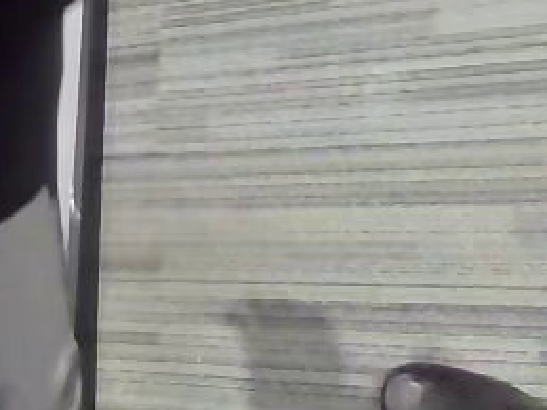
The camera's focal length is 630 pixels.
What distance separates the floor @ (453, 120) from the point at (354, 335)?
206 mm.
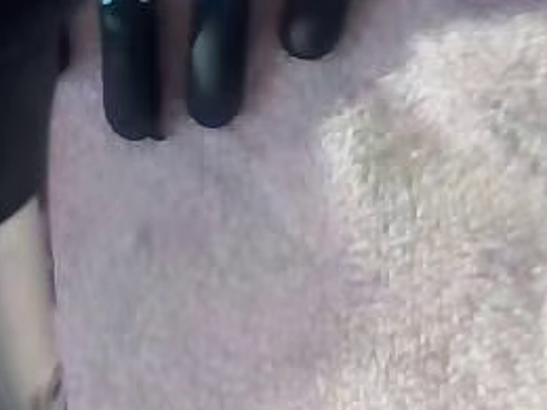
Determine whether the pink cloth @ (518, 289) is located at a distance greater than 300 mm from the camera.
Nope.
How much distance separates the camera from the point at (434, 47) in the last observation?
160 mm.
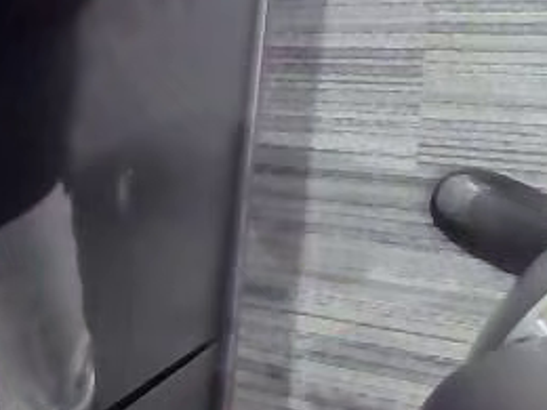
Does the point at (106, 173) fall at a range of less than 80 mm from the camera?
Nope.
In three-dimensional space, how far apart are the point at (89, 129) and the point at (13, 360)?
93 mm.
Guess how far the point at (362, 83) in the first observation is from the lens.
622 mm.
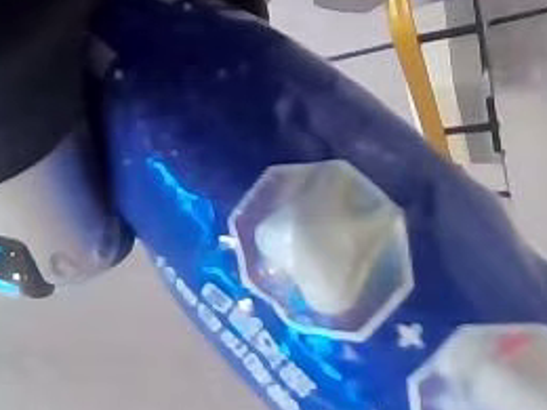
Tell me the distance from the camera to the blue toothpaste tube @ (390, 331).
83 mm.
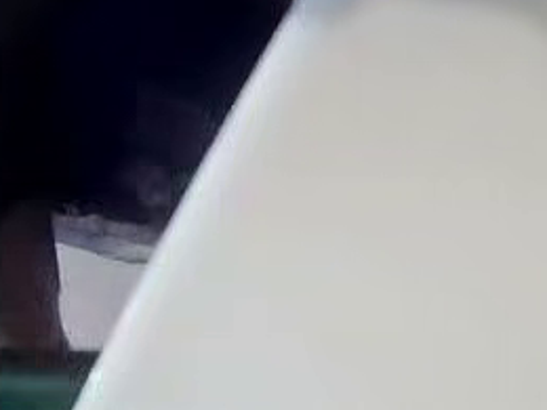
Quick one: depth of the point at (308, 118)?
70 mm.
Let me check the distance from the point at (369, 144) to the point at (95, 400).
45 mm.
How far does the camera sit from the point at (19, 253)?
86 mm.
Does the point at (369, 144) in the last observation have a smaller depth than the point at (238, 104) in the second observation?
Yep.
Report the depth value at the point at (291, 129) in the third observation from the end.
607 mm.
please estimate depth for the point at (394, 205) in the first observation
597 mm.
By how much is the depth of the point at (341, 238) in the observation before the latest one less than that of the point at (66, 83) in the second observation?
71 mm.
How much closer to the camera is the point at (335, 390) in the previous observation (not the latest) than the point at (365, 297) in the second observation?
72 mm.
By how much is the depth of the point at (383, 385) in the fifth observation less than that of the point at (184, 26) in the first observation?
581 mm.
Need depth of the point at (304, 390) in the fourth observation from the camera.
90 mm.
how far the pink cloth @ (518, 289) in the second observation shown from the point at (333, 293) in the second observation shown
41 mm.
